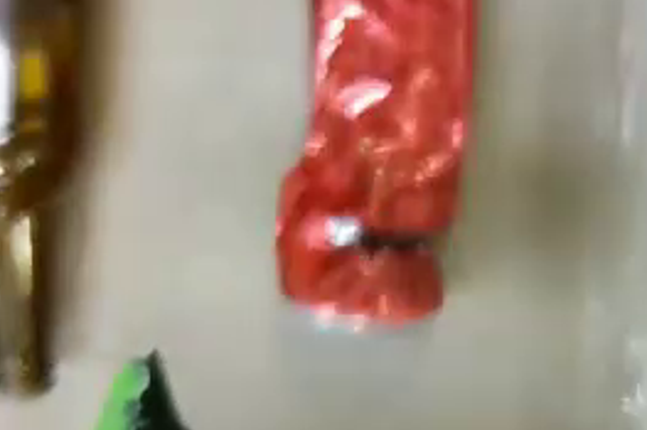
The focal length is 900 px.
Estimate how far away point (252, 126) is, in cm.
30.4
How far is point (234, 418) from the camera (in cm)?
32.4
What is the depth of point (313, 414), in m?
0.320
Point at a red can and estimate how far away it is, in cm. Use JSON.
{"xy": [370, 197], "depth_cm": 25.5}
